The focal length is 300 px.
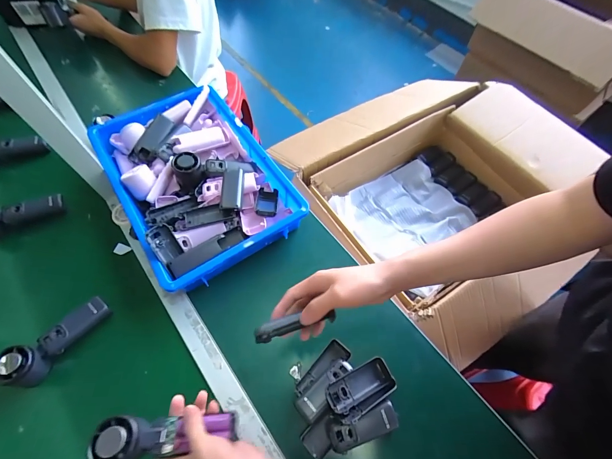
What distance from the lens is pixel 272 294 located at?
2.009 feet

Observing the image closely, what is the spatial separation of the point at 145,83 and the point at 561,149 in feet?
3.650

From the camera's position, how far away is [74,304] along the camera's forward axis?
0.759 meters

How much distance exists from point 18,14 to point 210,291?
1.071 m

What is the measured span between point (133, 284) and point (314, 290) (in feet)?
1.363

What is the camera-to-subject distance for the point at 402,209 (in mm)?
854

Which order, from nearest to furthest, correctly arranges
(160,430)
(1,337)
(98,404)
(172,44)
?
(160,430) → (98,404) → (1,337) → (172,44)

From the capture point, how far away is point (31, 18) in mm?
909

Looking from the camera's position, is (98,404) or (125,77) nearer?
(98,404)

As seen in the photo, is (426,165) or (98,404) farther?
(426,165)

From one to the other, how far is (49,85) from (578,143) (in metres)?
1.387

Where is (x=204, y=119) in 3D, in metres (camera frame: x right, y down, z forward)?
(-0.233, -0.252, 0.690)

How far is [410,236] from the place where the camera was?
0.804 metres

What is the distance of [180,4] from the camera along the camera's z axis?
2.499ft

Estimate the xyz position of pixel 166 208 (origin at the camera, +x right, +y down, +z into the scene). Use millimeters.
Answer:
(-274, -41, 589)

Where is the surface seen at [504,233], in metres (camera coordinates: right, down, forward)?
(0.240, 0.005, 0.364)

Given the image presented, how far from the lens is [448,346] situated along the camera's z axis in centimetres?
63.7

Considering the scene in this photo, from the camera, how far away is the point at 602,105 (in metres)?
1.367

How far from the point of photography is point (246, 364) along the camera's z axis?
0.550m

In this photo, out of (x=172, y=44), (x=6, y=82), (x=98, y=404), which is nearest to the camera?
(x=6, y=82)

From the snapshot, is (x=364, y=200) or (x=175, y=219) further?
(x=364, y=200)

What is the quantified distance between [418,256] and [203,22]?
97.9cm

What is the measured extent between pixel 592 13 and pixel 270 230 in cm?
164.5
